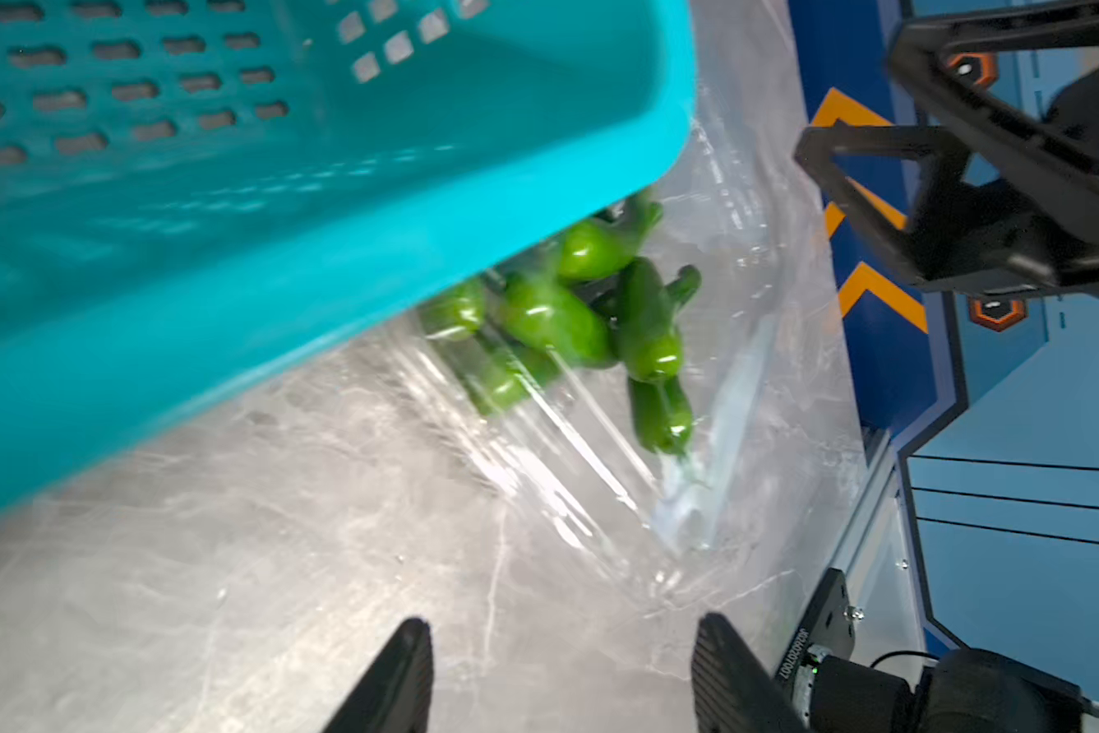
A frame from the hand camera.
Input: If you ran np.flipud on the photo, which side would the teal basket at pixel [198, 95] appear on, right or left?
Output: left
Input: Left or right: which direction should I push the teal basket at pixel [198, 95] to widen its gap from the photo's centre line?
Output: left
